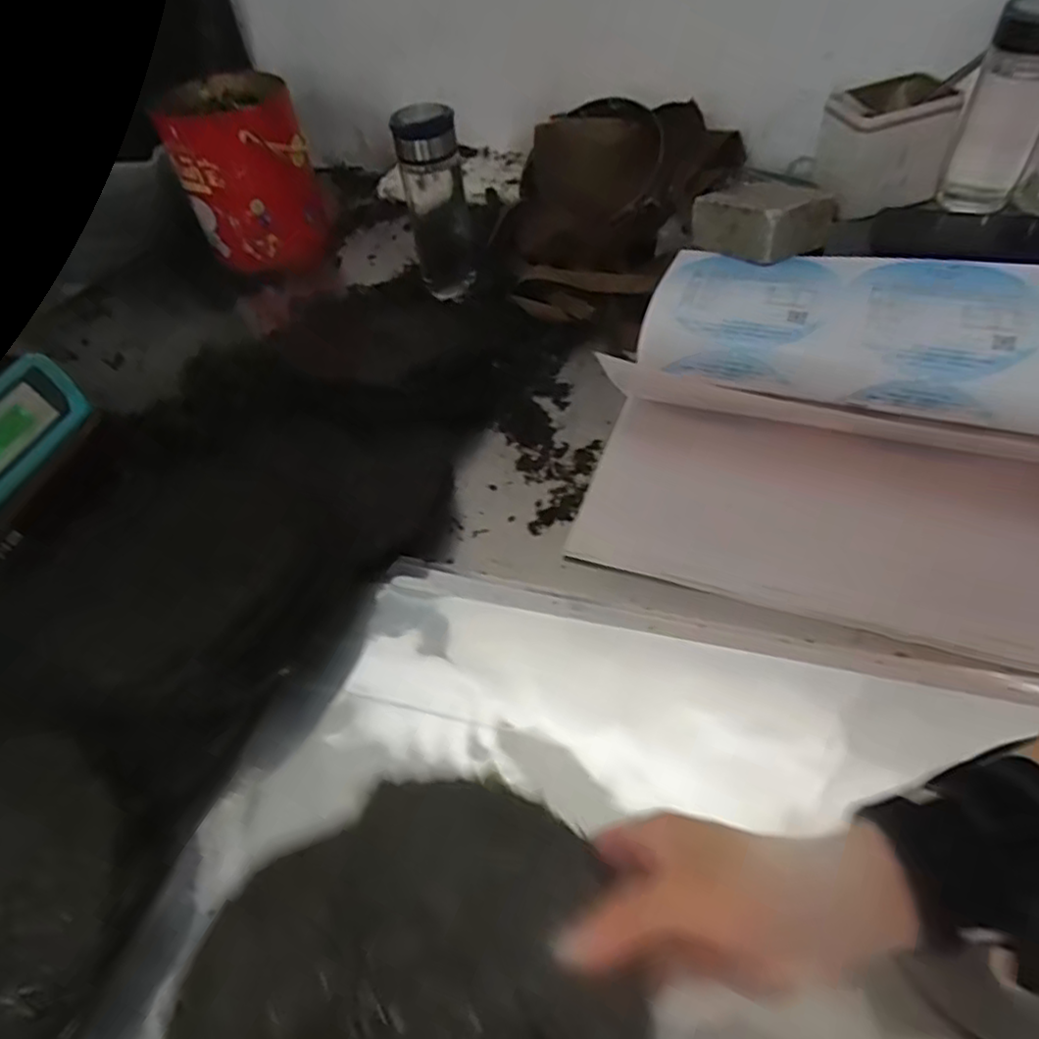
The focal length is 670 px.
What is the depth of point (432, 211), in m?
0.692
